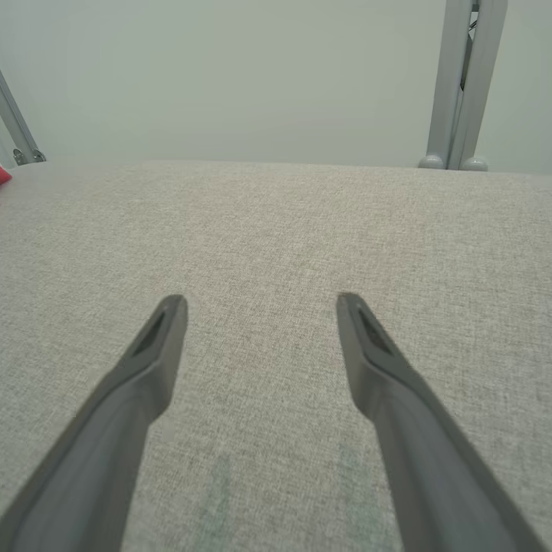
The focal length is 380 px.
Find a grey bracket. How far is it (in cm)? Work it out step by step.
Location: (467, 56)
Edges: (436, 80), (489, 87)
Size in the image = sqrt((489 - 436)^2 + (87 - 80)^2) = 53 px
Actual size ≈ 7.6 cm
Depth = focal length * actual size / size in the image = 380 * 7.6 / 53 = 54.5 cm
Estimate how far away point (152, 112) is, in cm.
80.6
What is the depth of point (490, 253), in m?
0.22
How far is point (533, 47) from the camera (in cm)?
49.4
